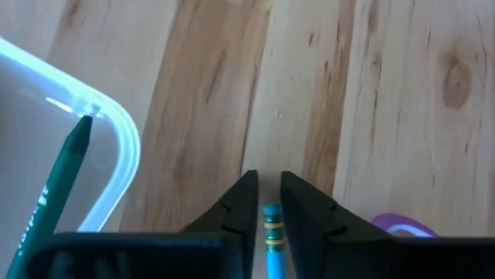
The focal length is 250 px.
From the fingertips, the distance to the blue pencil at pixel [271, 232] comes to 20 millimeters.
